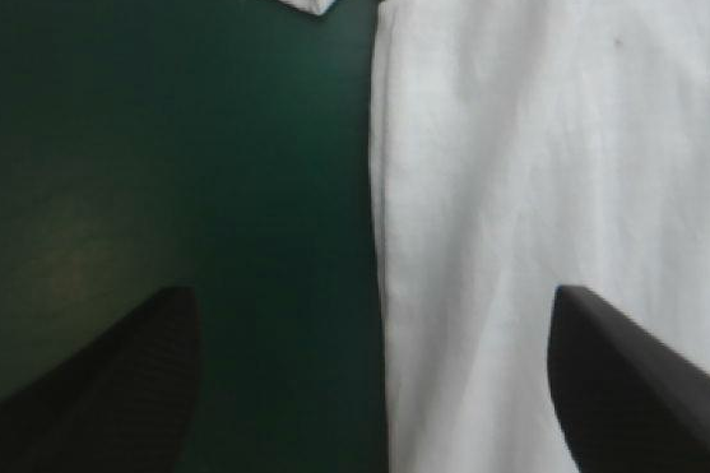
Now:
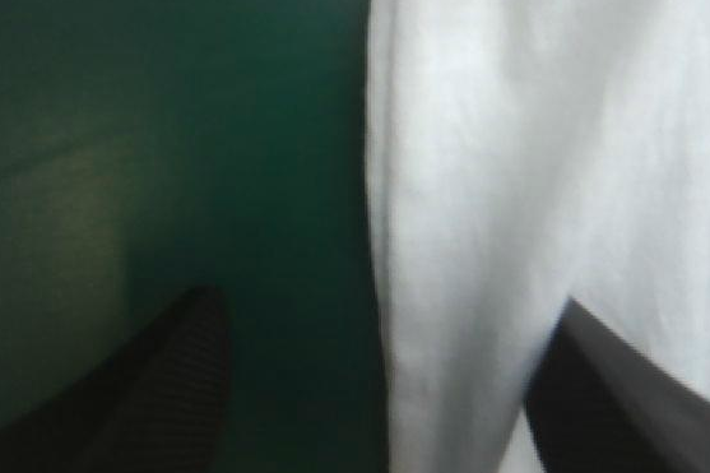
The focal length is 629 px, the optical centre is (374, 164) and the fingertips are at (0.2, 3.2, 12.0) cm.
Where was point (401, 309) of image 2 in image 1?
[393, 255]
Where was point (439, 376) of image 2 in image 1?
[421, 305]
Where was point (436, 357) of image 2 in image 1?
[419, 290]
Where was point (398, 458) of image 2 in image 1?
[392, 369]
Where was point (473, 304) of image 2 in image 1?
[443, 249]
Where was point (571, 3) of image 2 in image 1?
[496, 49]
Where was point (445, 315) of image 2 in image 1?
[425, 260]
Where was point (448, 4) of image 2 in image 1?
[421, 50]
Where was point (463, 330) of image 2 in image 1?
[437, 268]
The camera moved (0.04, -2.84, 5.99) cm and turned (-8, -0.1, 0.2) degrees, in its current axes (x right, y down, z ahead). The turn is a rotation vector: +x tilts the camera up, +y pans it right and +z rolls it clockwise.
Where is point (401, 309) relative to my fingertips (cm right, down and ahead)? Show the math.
In image 1: (393, 255)
Lens distortion: small
Without the rotation = (393, 255) rotated by (8, 0.1, -0.2) degrees = (394, 166)
Disparity in y = 166 - 309 = -143 px
Pixels from centre = 166 - 164 = 2 px
Depth = (focal length * move down - pixels from centre * move ahead) / disparity = (629 * (-2.84) - 2 * 5.99) / (-143) = (-1786.36 - 11.98) / (-143) = -1798.34 / (-143) = 12.6 cm
Right of the camera = (x - centre x) * depth / focal length = (401 - 374) * 12.6 / 629 = 0.5 cm
Down from the camera = (y - centre y) * depth / focal length = (309 - 164) * 12.6 / 629 = 2.9 cm
Offset = (right, down, depth) - fingertips = (0.5, 2.9, 12.6) - (0.2, 3.2, 12.0) = (0.3, -0.3, 0.6) cm
If I closed now, would that point be between the fingertips? maybe
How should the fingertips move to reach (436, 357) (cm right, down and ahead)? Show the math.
In image 1: (419, 290)
Lens distortion: small
Without the rotation = (419, 290) rotated by (8, 0.1, -0.2) degrees = (420, 200)
Disparity in y = 200 - 357 = -157 px
Pixels from centre = 200 - 164 = 36 px
Depth = (focal length * move down - pixels from centre * move ahead) / disparity = (629 * (-2.84) - 36 * 5.99) / (-157) = (-1786.36 - 215.64) / (-157) = -2002 / (-157) = 12.8 cm
Right of the camera = (x - centre x) * depth / focal length = (436 - 374) * 12.8 / 629 = 1.3 cm
Down from the camera = (y - centre y) * depth / focal length = (357 - 164) * 12.8 / 629 = 3.9 cm
Offset = (right, down, depth) - fingertips = (1.3, 3.9, 12.8) - (0.2, 3.2, 12.0) = (1.1, 0.7, 0.8) cm
If I closed now, would that point be between the fingertips? maybe
